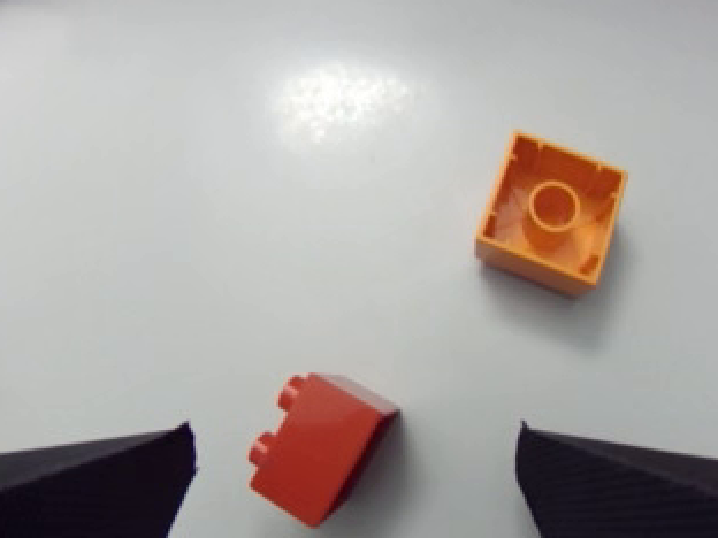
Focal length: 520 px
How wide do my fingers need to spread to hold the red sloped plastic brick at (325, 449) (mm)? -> approx. 21 millimetres
